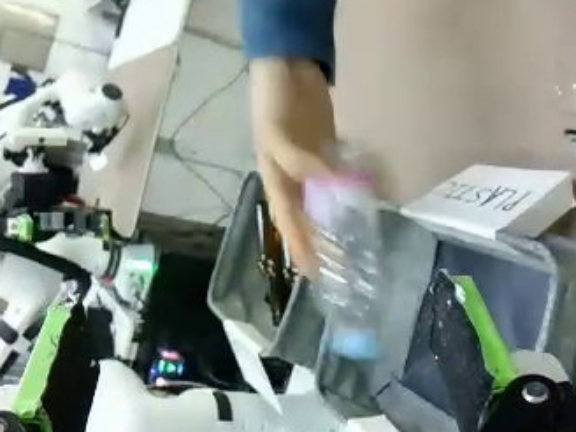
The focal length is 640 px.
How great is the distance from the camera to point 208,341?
2.175m

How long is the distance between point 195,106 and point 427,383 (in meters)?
1.877

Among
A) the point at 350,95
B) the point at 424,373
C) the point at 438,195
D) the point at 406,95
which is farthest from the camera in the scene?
the point at 350,95

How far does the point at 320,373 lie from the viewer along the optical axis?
0.678m

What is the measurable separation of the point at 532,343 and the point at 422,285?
0.577 ft

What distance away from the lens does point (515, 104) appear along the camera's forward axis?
61.1cm

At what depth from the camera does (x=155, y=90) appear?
199.2 cm

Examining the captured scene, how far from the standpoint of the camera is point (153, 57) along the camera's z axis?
2.076 meters

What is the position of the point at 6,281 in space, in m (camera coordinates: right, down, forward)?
(-0.384, 0.097, 0.819)

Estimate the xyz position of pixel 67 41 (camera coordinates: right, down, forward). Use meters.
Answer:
(-1.860, -1.465, 5.050)

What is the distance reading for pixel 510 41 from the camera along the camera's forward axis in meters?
0.627

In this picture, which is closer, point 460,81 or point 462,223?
point 462,223

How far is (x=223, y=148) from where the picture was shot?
8.052 ft

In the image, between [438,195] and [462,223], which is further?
[438,195]

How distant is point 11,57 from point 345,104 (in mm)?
4807

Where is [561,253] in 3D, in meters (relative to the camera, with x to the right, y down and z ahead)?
(0.196, 0.030, 0.432)

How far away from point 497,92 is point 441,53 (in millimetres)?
123

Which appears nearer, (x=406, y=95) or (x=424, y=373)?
(x=424, y=373)

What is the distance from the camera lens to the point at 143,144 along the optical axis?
201.7 cm

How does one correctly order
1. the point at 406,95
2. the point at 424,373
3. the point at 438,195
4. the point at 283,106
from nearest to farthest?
the point at 283,106 → the point at 438,195 → the point at 424,373 → the point at 406,95

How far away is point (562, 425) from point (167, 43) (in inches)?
77.70

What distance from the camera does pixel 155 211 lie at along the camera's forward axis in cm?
284.1

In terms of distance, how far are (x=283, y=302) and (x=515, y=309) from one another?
0.407 metres
